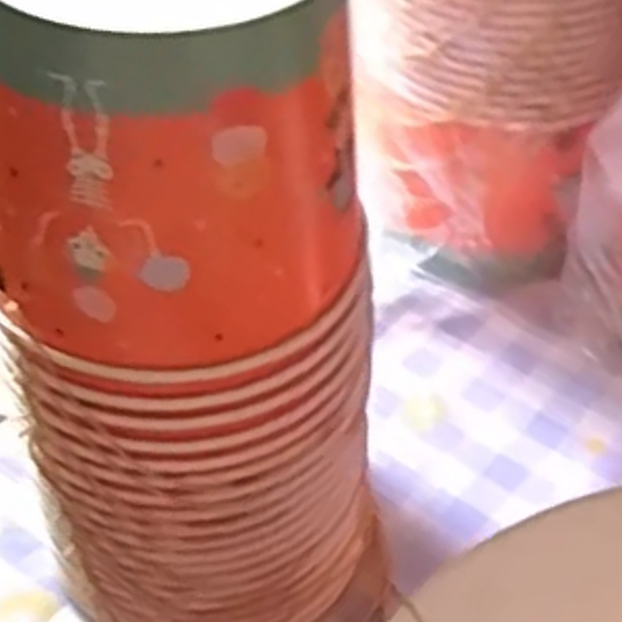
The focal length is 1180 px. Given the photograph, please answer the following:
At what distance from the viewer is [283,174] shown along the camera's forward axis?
16.07 inches

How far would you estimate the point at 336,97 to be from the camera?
418 mm

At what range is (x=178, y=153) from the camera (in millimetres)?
383

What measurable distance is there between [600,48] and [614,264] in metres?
0.121

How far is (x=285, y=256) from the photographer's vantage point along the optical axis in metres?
0.431

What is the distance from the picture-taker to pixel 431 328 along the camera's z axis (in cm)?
74.2

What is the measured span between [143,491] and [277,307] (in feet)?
0.338

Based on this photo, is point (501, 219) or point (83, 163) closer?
point (83, 163)

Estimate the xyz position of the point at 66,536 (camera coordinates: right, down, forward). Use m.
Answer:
(-0.110, 0.102, 0.523)

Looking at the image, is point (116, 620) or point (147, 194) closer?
point (147, 194)

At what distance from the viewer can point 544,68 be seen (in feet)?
2.110

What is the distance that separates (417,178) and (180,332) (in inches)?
12.96

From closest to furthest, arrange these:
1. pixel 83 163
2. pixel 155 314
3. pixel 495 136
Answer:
pixel 83 163 → pixel 155 314 → pixel 495 136

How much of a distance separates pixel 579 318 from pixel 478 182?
0.104 metres

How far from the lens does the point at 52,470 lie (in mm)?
492

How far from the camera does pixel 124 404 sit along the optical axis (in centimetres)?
45.0

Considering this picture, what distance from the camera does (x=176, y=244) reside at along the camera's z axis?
15.99 inches

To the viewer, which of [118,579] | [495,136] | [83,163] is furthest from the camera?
[495,136]

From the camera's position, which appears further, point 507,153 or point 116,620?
point 507,153

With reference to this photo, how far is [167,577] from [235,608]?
50 mm

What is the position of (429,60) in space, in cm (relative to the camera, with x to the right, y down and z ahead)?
(6.5, -13.8, 66.1)

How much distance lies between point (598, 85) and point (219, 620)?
352 millimetres

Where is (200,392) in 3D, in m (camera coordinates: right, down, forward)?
(-0.043, 0.032, 0.452)
